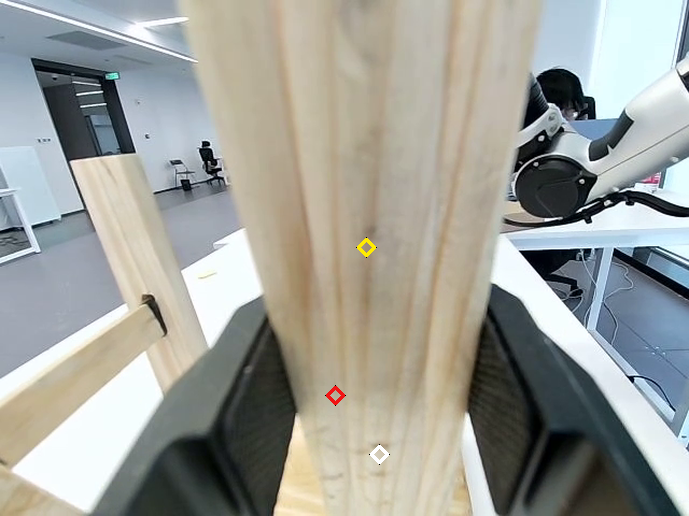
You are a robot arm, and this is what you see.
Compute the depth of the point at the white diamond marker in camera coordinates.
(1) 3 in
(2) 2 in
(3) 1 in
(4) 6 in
(1)
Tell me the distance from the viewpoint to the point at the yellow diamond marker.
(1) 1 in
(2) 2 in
(2)
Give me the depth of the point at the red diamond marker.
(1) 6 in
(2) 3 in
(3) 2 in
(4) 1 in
(2)
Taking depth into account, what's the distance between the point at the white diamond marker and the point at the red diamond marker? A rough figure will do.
1 in.
